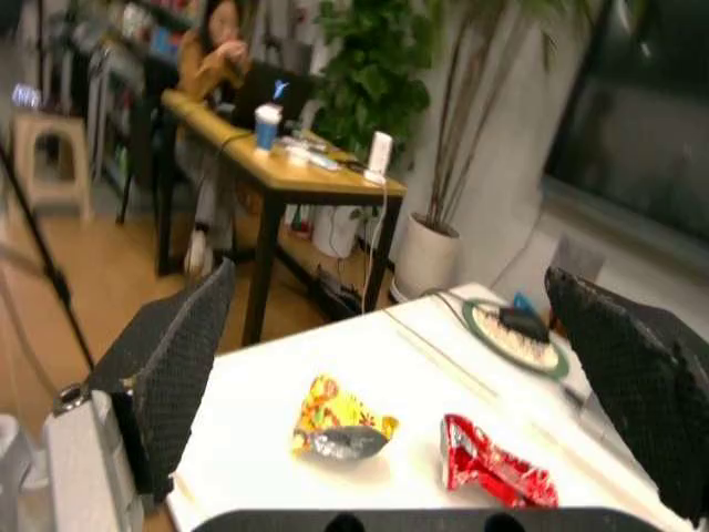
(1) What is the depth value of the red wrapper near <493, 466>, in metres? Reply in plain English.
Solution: 0.35 m from the camera.
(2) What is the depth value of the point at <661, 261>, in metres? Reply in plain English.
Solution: 1.88 m from the camera.
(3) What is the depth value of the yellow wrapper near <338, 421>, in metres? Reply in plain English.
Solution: 0.35 m from the camera.
